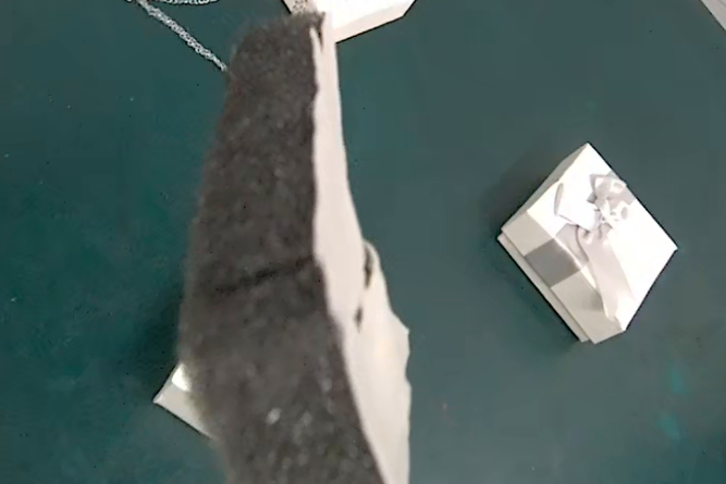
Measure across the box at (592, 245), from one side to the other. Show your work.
Actual size ≈ 7.5 cm
Edge pixels: (540, 291), (640, 205)
Size in pixels = √((640 - 540)² + (291 - 205)²) = 132 px
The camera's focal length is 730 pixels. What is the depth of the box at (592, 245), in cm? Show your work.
Distance = focal length · actual size / size in pixels = 730 · 7.5 / 132 = 41.5 cm
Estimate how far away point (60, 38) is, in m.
0.344
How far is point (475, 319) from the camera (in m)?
0.377
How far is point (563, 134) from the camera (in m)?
0.473
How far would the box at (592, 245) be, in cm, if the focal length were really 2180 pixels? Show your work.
Distance = focal length · actual size / size in pixels = 2180 · 7.5 / 132 = 123.9 cm
